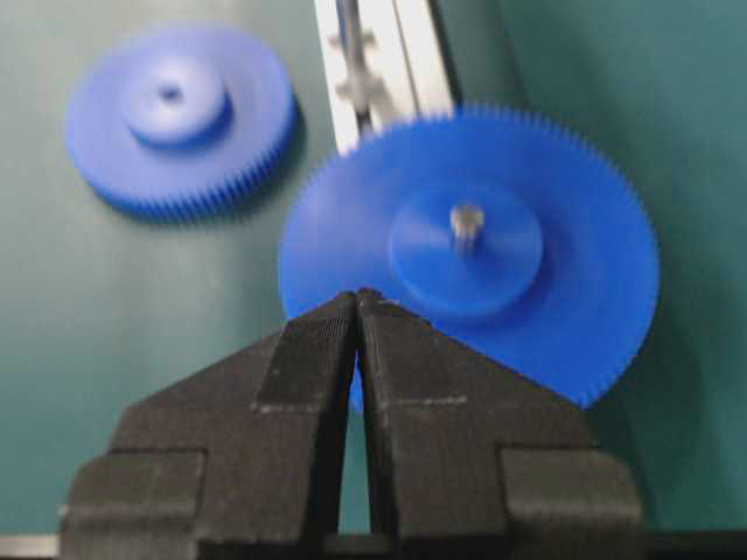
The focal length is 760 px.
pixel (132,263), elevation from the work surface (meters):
0.000
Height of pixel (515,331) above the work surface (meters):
0.051
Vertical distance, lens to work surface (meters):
0.315
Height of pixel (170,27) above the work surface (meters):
0.000
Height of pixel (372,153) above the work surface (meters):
0.052
